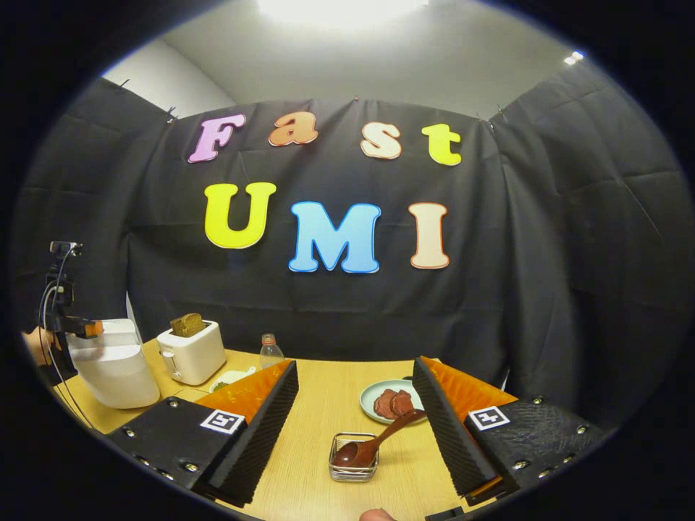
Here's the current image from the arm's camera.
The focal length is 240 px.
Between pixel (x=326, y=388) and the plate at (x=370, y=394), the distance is 5.0 inches.
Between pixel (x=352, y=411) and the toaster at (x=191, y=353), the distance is 17.7 inches.
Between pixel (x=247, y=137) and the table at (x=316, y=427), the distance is 49.3 inches.
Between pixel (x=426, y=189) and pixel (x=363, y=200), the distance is 10.9 inches.
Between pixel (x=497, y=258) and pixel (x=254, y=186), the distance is 41.3 inches.
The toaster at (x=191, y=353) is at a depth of 18.6 inches.
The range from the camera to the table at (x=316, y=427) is 15.1 inches.
